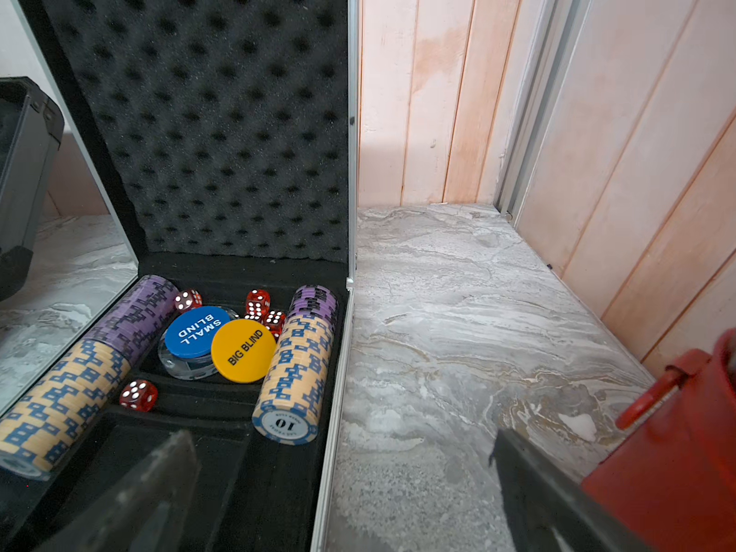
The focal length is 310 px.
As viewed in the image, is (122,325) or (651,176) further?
(651,176)

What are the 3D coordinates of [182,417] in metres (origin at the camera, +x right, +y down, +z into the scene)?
(-0.123, 0.087, 0.195)

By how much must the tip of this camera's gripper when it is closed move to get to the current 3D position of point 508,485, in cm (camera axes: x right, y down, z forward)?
(4.8, 0.9, 0.0)

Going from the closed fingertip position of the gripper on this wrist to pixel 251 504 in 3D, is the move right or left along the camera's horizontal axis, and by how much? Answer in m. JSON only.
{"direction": "left", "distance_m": 0.058}

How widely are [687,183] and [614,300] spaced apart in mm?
121

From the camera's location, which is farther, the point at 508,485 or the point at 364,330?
the point at 364,330

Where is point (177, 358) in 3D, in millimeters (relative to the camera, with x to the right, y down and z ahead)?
(-143, 57, 221)

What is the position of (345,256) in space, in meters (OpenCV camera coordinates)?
(-0.021, -0.016, 0.272)

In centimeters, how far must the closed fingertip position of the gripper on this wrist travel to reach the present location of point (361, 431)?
12.5

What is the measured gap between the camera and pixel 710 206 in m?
0.276

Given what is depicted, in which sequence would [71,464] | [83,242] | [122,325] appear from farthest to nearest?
[83,242] > [122,325] > [71,464]

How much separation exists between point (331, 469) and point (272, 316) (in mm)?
124

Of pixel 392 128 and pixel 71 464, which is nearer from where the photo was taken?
pixel 71 464

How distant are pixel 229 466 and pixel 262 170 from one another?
19.3 cm

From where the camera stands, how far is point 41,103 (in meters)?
0.303

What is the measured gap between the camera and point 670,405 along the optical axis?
138 millimetres

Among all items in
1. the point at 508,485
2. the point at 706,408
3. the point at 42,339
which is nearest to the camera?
the point at 508,485

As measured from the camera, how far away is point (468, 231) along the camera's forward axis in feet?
1.410

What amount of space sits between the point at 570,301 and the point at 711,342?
0.098m

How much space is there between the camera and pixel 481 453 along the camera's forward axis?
0.206m

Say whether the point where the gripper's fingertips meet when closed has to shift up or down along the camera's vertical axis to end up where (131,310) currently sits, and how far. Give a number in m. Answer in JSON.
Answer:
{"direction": "up", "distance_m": 0.025}

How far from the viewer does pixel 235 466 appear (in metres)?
0.183

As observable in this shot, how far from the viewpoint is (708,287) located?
27.8 cm

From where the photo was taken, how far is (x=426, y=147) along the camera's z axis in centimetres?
45.7

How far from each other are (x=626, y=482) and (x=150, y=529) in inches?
7.56

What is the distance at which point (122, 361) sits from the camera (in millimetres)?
204

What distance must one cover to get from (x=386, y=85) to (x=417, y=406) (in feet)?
1.221
